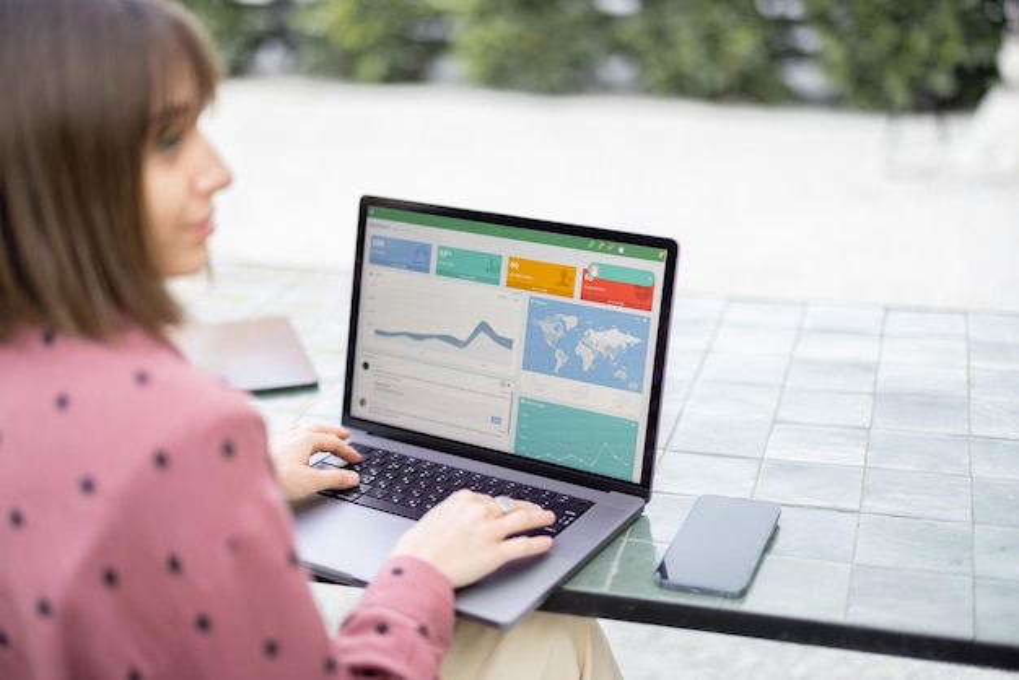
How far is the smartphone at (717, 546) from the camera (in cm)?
143.5
